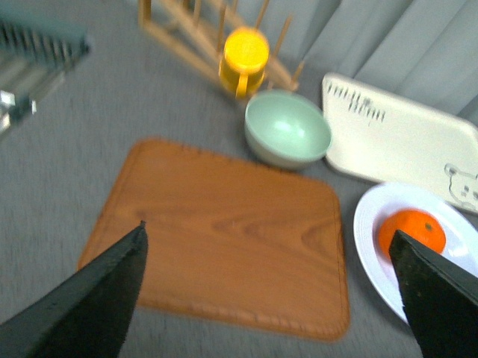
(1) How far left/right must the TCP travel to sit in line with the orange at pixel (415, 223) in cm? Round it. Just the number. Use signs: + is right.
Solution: 21
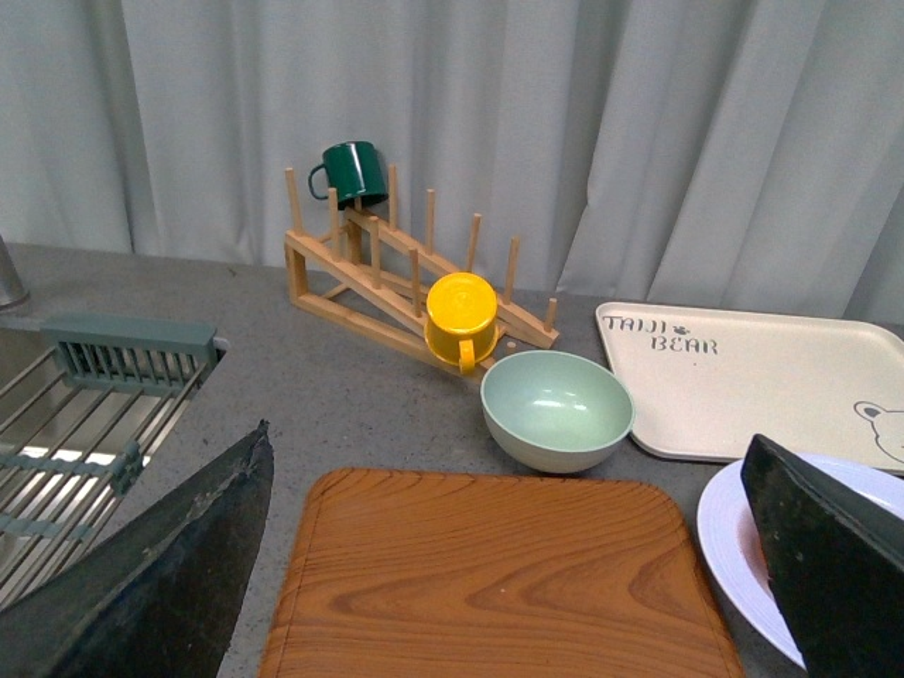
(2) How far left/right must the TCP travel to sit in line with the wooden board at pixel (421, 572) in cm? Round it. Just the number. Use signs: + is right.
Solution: -3
